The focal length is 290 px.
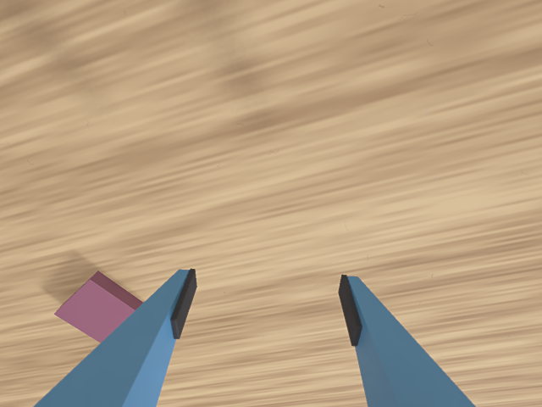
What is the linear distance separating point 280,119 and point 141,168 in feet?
0.258

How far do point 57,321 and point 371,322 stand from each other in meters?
0.227

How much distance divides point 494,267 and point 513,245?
0.055 ft

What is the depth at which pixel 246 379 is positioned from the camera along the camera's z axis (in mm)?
235

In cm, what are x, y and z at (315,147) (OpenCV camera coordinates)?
(2.2, -2.8, 14.6)

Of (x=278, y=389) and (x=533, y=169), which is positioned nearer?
(x=533, y=169)

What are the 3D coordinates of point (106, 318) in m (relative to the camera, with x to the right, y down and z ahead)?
(-0.112, 0.078, 0.198)

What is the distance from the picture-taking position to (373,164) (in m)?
0.148

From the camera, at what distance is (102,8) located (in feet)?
0.404

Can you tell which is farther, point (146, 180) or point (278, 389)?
point (278, 389)

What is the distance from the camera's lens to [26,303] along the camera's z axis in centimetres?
20.8

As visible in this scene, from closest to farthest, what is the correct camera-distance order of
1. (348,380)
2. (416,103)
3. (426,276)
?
(416,103), (426,276), (348,380)

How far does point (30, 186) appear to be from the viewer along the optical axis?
0.164m

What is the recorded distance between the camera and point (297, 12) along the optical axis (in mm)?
120

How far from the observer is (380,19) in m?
0.120

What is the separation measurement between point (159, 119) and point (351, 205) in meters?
0.108

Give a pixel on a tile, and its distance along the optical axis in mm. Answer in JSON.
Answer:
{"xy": [98, 307], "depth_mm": 193}

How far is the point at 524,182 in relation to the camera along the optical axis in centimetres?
14.8
